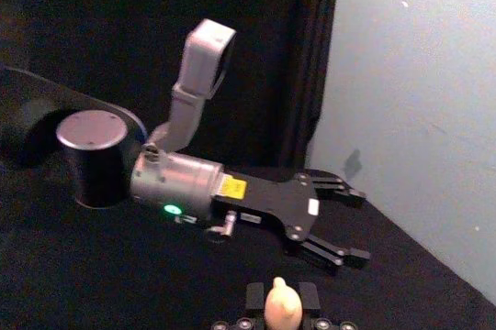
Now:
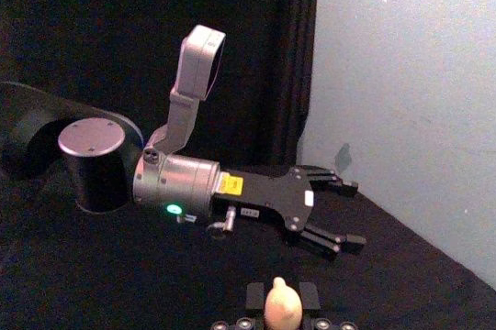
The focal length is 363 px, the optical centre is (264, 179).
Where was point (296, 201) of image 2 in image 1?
[299, 209]
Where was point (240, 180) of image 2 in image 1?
[243, 183]
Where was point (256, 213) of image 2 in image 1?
[257, 219]
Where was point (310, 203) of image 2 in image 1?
[314, 213]
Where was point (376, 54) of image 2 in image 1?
[392, 60]
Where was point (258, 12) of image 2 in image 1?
[274, 11]
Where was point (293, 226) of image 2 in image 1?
[294, 236]
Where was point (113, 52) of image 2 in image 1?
[126, 45]
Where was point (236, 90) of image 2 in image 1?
[248, 89]
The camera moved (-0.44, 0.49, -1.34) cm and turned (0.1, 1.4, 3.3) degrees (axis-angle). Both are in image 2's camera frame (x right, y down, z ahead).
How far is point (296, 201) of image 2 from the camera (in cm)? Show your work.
In image 1: (299, 209)
Lens distortion: small
Without the rotation = (299, 209) rotated by (-0.1, -1.4, -3.3) degrees = (292, 208)
Shift in y = 208 - 201 = 7 px, too small to triangulate
Depth by eye: about 35.5 cm
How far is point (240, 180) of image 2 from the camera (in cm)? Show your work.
In image 1: (243, 183)
Lens distortion: small
Without the rotation = (243, 183) rotated by (-0.1, -1.4, -3.3) degrees = (234, 185)
Shift in x = 234 - 240 = -6 px, too small to triangulate
Depth by eye: about 36.6 cm
